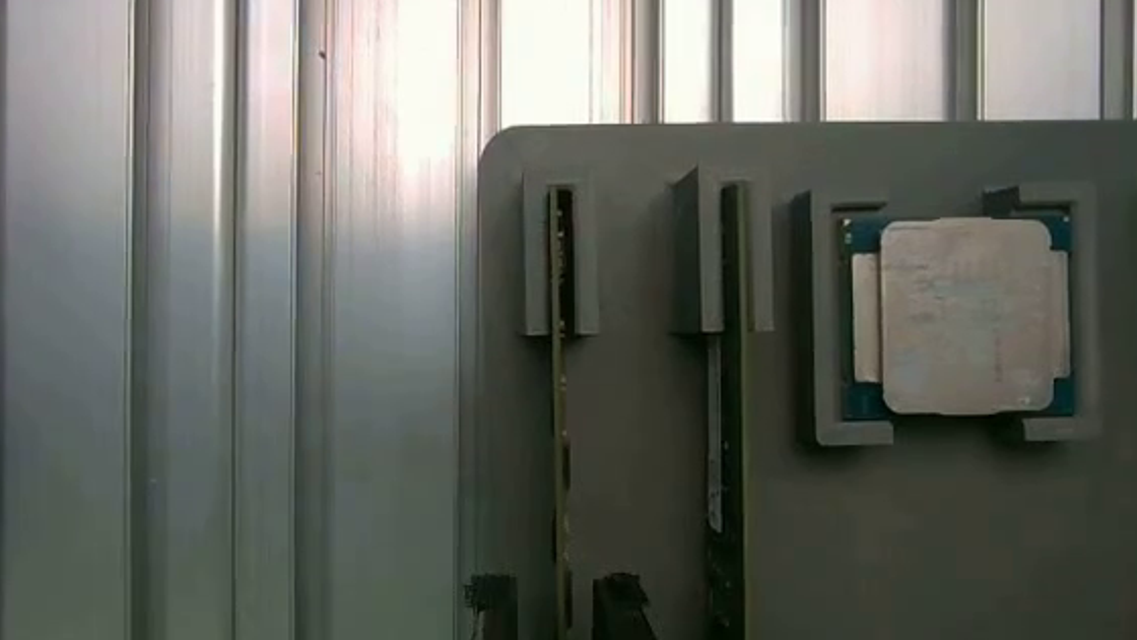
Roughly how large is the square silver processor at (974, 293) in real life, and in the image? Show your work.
Actual size ~ 4.3 cm
Edges: (974, 218), (974, 415)
Apparent size = 415 - 218 = 197 px
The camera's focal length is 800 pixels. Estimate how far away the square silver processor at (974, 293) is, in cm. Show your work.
Depth = focal length * actual size / apparent size = 800 * 4.3 / 197 = 17.5 cm
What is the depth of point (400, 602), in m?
0.192
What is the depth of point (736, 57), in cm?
19.6
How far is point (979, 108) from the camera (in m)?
0.195
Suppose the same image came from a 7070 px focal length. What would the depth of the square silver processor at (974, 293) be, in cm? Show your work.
Depth = focal length * actual size / apparent size = 7070 * 4.3 / 197 = 154.3 cm
